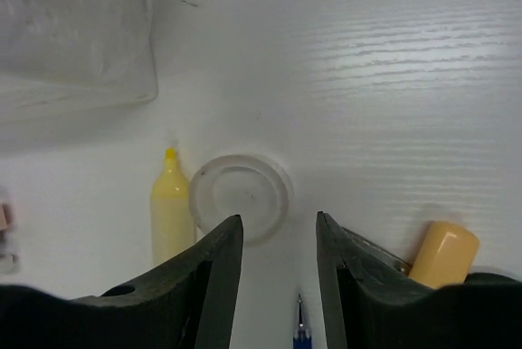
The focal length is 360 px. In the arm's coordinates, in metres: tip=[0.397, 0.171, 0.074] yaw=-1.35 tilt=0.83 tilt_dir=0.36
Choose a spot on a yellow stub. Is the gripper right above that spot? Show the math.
Yellow stub: at (449, 248)
Spot straight below the gripper: (294, 208)
Error right in the image ≈ 0.076 m
Error up in the image ≈ -0.017 m
Image right, in the arm's axes = (cos(yaw), sin(yaw)) = (cos(-1.35), sin(-1.35)) = (0.219, -0.976)
Image up, in the arm's axes = (-sin(yaw), cos(yaw)) = (0.976, 0.219)
Move = error right × image right + error up × image up = 0.076 × (0.219, -0.976) + (-0.017) × (0.976, 0.219) = (0.000, -0.078) m
New position = tip + move = (0.397, 0.171) + (0.000, -0.078) = (0.397, 0.093) m
Distance to move = √(0.000² + (-0.078)²) = 0.078 m
Lined up (within 0.02 m)? 0.078 ≥ 0.02, so no
